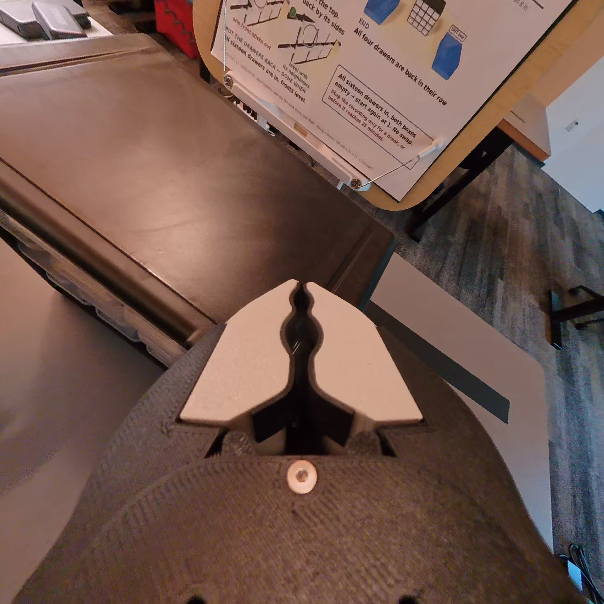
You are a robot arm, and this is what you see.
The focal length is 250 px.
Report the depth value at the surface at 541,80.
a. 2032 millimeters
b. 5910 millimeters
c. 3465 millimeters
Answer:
c
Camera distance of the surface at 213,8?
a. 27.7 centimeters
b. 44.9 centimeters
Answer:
a
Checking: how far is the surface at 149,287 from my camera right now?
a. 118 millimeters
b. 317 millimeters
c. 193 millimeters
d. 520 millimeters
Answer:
a
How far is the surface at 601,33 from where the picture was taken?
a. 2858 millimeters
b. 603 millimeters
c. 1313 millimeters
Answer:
a
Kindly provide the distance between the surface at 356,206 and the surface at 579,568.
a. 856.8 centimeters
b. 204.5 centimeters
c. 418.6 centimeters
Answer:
b
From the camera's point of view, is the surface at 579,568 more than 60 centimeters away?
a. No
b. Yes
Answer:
b
